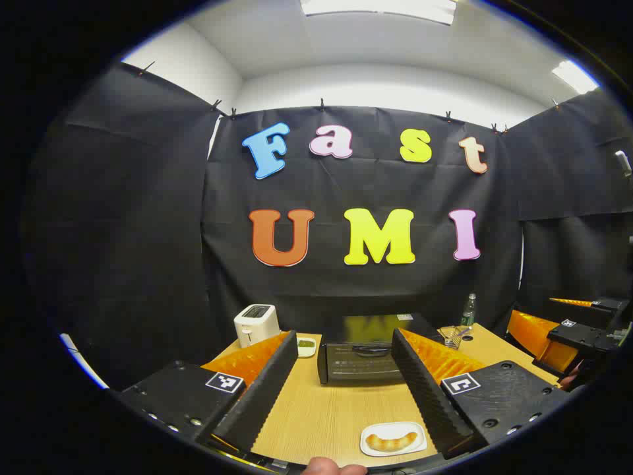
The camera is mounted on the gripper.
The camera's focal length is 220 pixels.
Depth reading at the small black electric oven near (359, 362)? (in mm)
432

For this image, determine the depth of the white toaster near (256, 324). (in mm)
613

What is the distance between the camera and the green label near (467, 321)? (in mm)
600

